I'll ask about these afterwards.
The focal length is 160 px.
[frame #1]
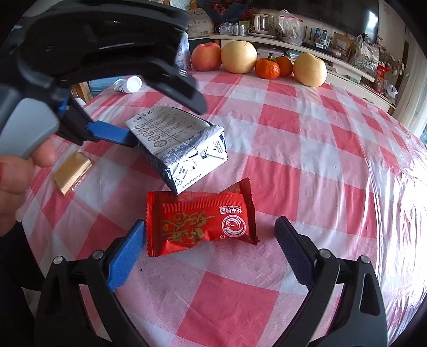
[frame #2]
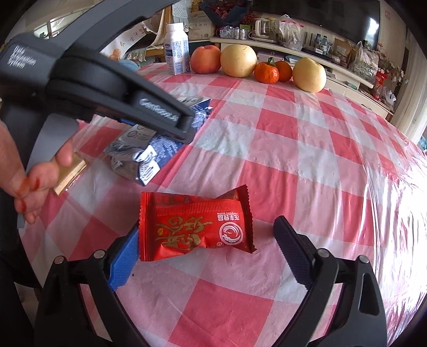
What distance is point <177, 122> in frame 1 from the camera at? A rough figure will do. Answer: About 15 cm.
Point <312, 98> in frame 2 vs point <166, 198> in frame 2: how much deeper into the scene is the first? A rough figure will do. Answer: About 15 cm.
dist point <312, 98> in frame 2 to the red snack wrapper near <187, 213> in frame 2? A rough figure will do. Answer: About 33 cm.
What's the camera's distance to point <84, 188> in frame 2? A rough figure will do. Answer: About 14 cm.
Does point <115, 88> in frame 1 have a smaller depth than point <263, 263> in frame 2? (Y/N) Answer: N.
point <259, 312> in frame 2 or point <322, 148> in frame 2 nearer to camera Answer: Point <259, 312> in frame 2.
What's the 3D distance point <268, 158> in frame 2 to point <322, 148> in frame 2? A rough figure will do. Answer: About 8 cm.
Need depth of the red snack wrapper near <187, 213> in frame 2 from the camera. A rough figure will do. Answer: About 10 cm.
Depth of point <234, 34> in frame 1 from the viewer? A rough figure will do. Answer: About 93 cm.
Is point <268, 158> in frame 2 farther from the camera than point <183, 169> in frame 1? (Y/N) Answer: Y.
